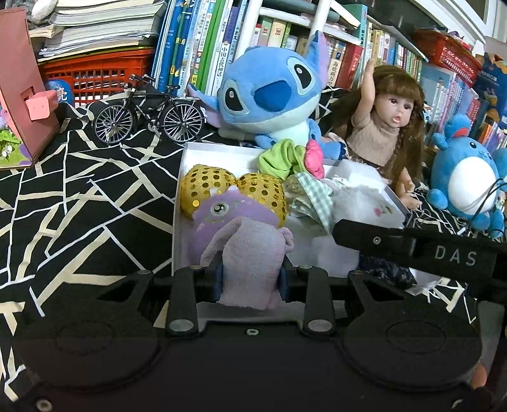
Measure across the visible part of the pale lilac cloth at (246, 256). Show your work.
Actual size ≈ 4.8 cm
Opposite edges: (235, 306), (254, 220)
Size in the image = √((254 − 235)² + (306 − 220)²) = 88 px
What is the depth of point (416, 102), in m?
0.308
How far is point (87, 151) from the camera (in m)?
0.285
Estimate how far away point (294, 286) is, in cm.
9.4
